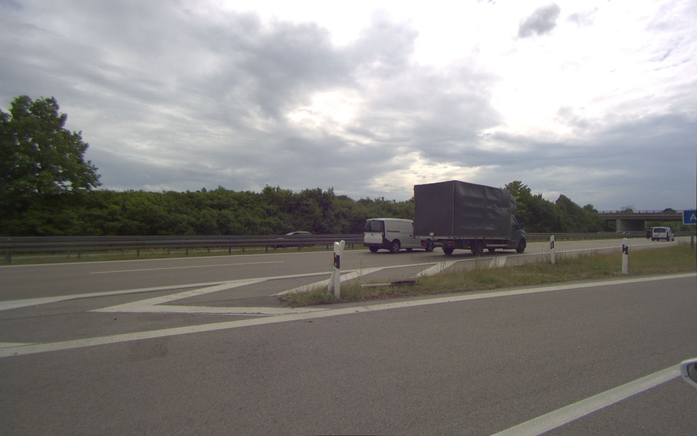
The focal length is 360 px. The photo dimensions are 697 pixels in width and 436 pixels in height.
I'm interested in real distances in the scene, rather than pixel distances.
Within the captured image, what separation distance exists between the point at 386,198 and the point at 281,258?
5.57 meters

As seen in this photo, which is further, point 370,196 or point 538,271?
point 370,196

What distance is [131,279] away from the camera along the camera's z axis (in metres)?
8.52

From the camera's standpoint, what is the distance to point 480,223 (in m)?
17.2

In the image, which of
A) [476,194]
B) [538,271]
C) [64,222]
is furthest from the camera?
[64,222]

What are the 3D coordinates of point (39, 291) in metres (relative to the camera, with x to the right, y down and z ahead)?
(-6.05, 1.32, 6.93)

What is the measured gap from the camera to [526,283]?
27.9 feet

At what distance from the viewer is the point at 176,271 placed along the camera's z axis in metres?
9.91

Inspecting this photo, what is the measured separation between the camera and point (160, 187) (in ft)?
122

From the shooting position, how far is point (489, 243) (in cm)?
1827

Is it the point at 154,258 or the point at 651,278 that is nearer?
the point at 651,278

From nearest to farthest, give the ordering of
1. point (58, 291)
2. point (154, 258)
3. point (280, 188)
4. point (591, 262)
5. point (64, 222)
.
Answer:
point (58, 291) < point (591, 262) < point (154, 258) < point (64, 222) < point (280, 188)

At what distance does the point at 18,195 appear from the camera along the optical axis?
26790 millimetres

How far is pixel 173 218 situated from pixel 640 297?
3371 cm

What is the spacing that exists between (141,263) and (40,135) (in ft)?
85.2

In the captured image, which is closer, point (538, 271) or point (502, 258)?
point (538, 271)

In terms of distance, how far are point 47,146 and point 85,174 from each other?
4487 mm

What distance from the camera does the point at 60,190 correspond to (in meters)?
30.9

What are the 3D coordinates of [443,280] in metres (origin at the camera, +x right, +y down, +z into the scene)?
(2.17, 1.36, 8.44)

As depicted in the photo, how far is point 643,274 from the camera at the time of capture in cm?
1022

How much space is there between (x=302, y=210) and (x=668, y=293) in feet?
130

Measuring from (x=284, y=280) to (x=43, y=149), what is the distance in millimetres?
32161

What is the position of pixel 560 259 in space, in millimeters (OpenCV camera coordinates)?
(7895, 1405, 13473)
